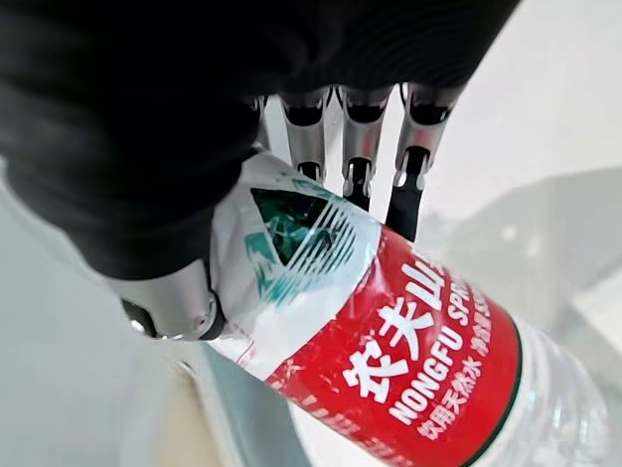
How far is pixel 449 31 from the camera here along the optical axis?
0.057 m

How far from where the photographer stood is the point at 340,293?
0.288 feet

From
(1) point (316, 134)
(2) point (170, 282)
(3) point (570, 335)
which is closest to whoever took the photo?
(2) point (170, 282)

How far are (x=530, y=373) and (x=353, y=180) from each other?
0.095 metres

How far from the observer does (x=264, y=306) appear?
0.292 feet

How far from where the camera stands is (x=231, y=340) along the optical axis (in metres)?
0.094

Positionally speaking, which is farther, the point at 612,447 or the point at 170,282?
the point at 612,447

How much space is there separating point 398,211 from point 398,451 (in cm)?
9.3

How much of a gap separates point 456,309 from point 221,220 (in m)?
0.080

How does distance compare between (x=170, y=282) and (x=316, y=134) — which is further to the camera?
(x=316, y=134)

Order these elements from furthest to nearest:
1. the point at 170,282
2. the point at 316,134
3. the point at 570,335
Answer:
the point at 570,335 → the point at 316,134 → the point at 170,282

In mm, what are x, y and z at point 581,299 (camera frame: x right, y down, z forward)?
(143, 35, 170)

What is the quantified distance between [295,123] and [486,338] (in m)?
0.094

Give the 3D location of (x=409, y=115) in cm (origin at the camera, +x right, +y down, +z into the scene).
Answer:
(3.2, -3.8, 10.5)

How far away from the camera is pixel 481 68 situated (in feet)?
0.838

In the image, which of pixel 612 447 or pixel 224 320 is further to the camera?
pixel 612 447

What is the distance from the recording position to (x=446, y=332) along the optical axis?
0.097 m

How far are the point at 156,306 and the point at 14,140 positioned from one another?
0.043 metres

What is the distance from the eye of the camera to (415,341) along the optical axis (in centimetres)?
9.3

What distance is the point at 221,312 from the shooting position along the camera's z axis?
90mm

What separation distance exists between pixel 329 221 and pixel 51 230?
2.704ft

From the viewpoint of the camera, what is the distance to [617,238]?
0.541 ft

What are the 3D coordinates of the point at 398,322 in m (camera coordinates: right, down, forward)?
(0.026, 0.026, 0.092)
